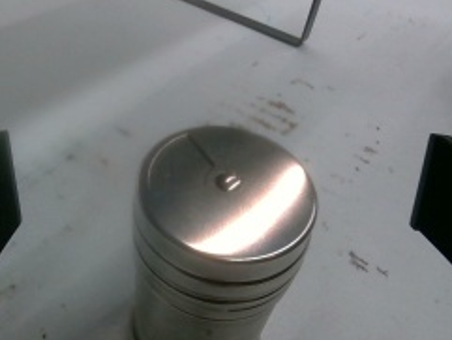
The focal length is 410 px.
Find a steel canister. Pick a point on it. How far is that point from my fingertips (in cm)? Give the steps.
Where the fingertips would meet: pixel (207, 159), depth ≈ 11.4 cm
Steel canister: pixel (226, 194), depth ≈ 8.7 cm
Ahead = object depth − fingertip depth = 8.7 − 11.4 = -2.7 cm
Right of the fingertips ≈ 0.2 cm
Down from the fingertips ≈ 0.6 cm
Distance = √(ahead² + right² + down²) = √((-2.7)² + 0.2² + 0.6²) = 2.8 cm
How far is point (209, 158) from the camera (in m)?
0.09
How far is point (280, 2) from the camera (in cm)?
35.9
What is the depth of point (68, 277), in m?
0.15
